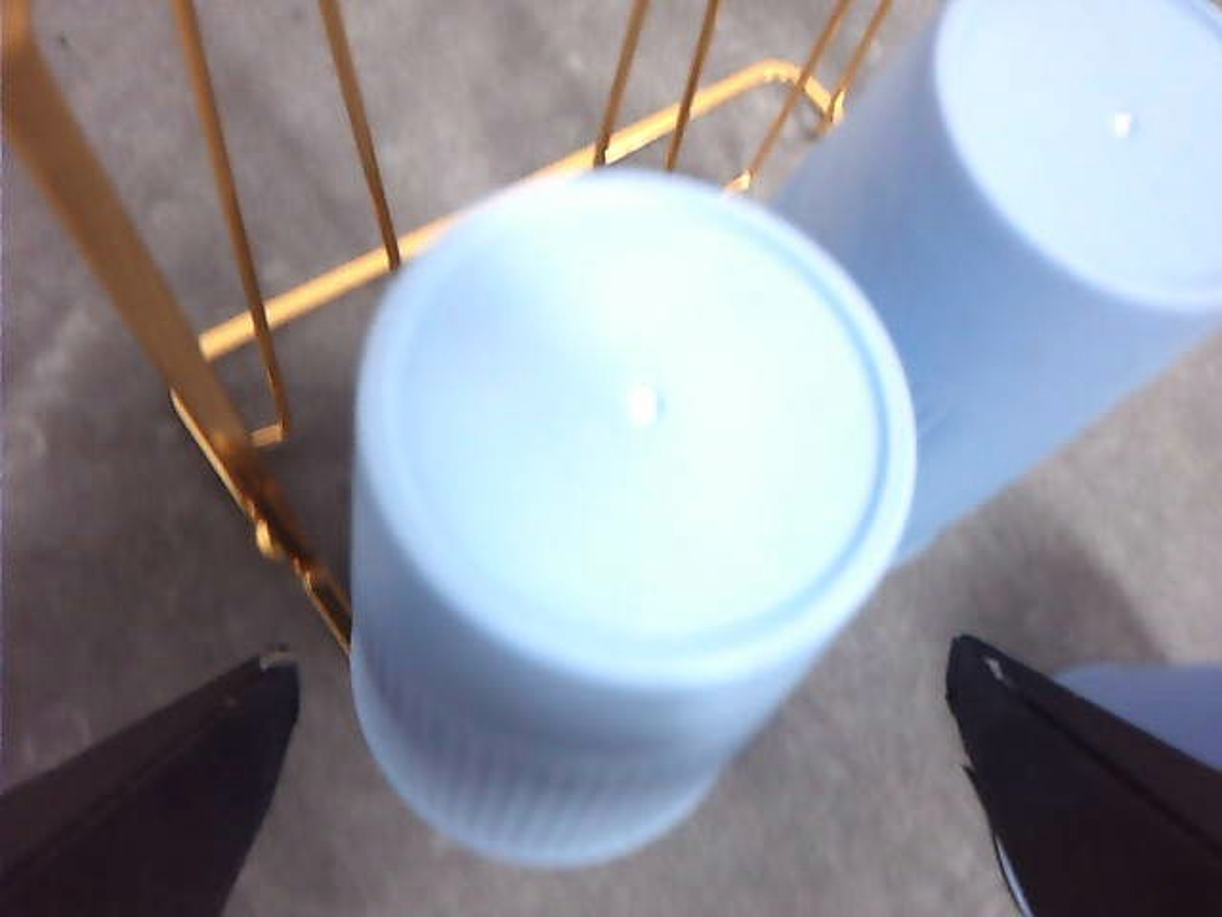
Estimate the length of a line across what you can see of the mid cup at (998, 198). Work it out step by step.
Actual size ~ 5.8 cm
Opposite edges: (895, 58), (1138, 387)
Size in pixels = sqrt((1138 - 895)**2 + (387 - 58)**2) = 409 px
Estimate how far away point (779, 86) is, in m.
0.311
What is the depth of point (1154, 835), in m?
0.079
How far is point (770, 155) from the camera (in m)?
0.300
